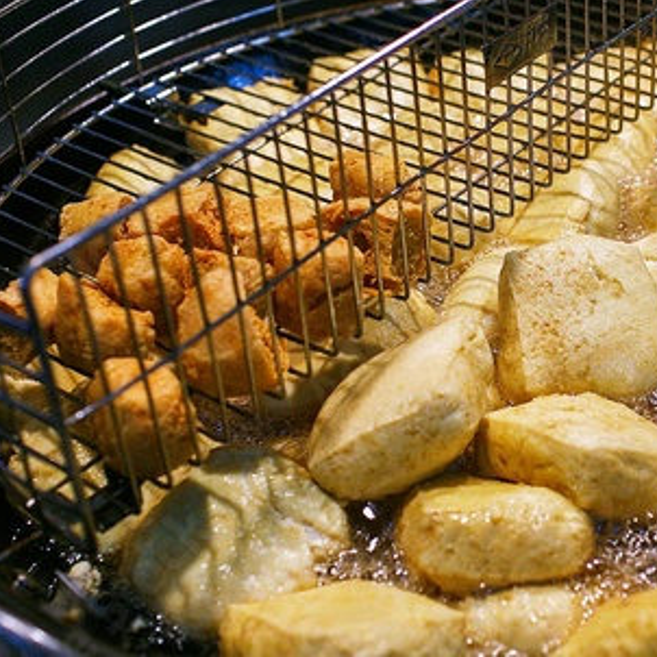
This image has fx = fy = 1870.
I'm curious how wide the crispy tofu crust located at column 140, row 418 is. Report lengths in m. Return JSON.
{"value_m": 0.034}
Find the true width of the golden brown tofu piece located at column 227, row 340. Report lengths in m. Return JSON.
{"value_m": 0.036}
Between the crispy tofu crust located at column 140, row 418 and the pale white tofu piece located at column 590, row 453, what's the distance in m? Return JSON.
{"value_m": 0.125}
